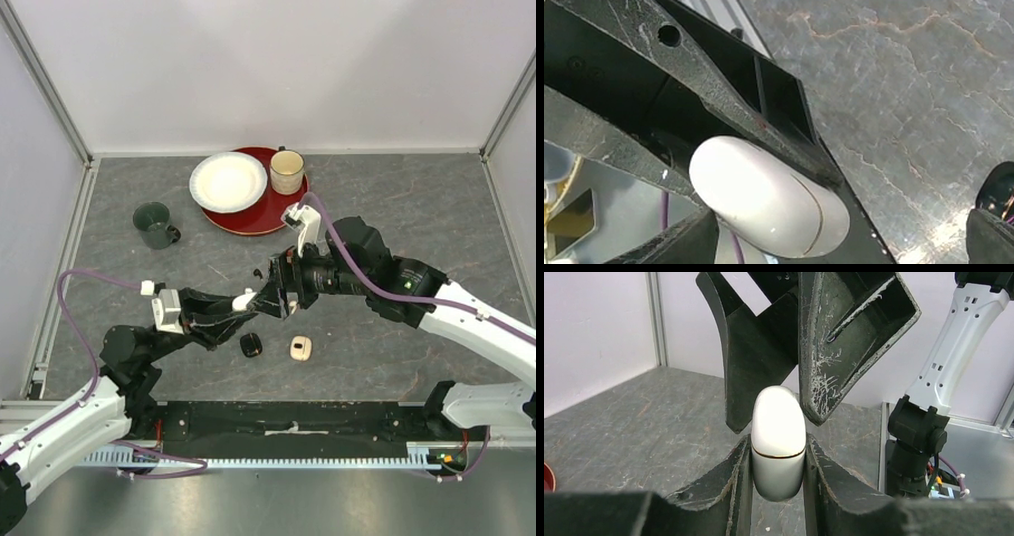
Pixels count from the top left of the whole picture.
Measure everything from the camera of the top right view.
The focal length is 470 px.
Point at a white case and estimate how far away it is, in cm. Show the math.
Position in the image: (766, 197)
Endpoints: (693, 157), (838, 246)
Apparent size = √((838 − 693)² + (246 − 157)²) = 170 px
True size ≈ 5.6 cm
Distance = focal length × true size / apparent size = 470 × 5.6 / 170 = 15.5 cm
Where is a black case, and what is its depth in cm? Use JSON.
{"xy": [1009, 193], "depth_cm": 36.1}
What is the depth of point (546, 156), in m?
0.702
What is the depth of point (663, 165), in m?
0.173
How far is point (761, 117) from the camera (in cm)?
16.9
